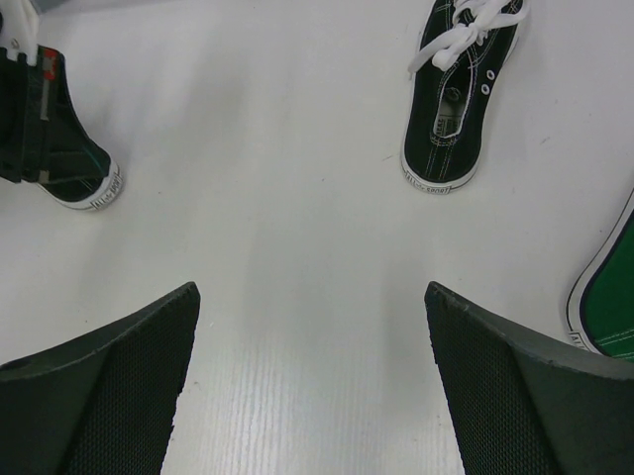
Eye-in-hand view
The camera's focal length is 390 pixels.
Operator: If the wrist turned the camera away from the black canvas sneaker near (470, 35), would it be turning left or right?
Robot: Left.
Operator: With x counting up from the image's left edge, would assigning the green shoe's x to the black canvas sneaker by mistake give an x that is too large or too small?
Robot: Too large.
Operator: If objects were handed over in order from the top of the image to the bottom, which of the black canvas sneaker or the green shoe would be handed over first?
Robot: The black canvas sneaker.
